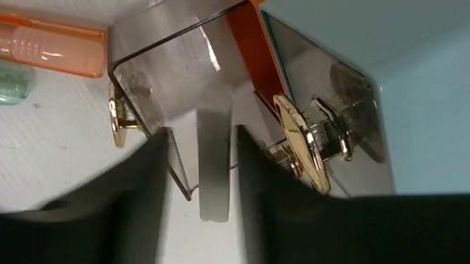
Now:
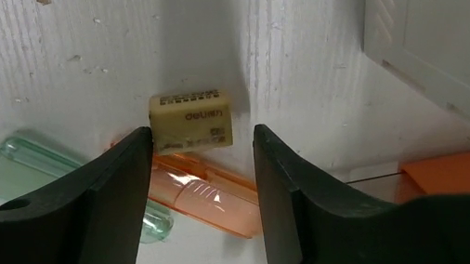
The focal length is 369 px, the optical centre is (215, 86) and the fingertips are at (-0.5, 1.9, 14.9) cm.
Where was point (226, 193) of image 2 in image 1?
[56, 36]
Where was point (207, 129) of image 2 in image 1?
out of view
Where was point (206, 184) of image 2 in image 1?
[34, 31]
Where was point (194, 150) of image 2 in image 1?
out of view
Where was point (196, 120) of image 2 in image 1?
out of view
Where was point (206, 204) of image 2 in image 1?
[43, 50]
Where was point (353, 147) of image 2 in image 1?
out of view
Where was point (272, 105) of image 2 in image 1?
out of view
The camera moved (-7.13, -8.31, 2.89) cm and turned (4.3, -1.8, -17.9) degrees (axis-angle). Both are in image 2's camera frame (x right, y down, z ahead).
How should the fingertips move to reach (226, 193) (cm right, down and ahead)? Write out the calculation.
Match in image 1: (56, 36)
Lens distortion: small
Without the rotation = (56, 36) rotated by (-4.3, 1.8, 17.9) degrees = (89, 21)
Parallax in y = 21 - 193 = -172 px
Pixels from centre = 21 - 86 = -65 px
Depth = (focal length · move down - pixels from centre · move ahead) / parallax = (369 · (-8.31) - (-65) · 2.89) / (-172) = (-3066.39 - (-187.85)) / (-172) = -2878.54 / (-172) = 16.7 cm
Right of the camera = (x - centre x) · depth / focal length = (226 - 215) · 16.7 / 369 = 0.5 cm
Down from the camera = (y - centre y) · depth / focal length = (193 - 86) · 16.7 / 369 = 4.8 cm
Offset = (right, down, depth) - fingertips = (0.5, 4.8, 16.7) - (-0.5, 1.9, 14.9) = (1.0, 2.9, 1.8) cm
If I closed now, would that point be between the fingertips? no
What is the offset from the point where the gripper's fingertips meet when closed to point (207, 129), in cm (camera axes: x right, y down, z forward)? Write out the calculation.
Match in image 1: out of view, so can't triangulate
Estimated depth ≈ 14.8 cm
Right of the camera = (x - centre x) · depth / focal length = (207 - 215) · 14.8 / 369 = -0.3 cm
Down from the camera = (y - centre y) · depth / focal length = (129 - 86) · 14.8 / 369 = 1.7 cm
Offset = (right, down, depth) - fingertips = (-0.3, 1.7, 14.8) - (-0.5, 1.9, 14.9) = (0.2, -0.2, -0.1) cm
If I closed now, would that point be between the fingertips? yes
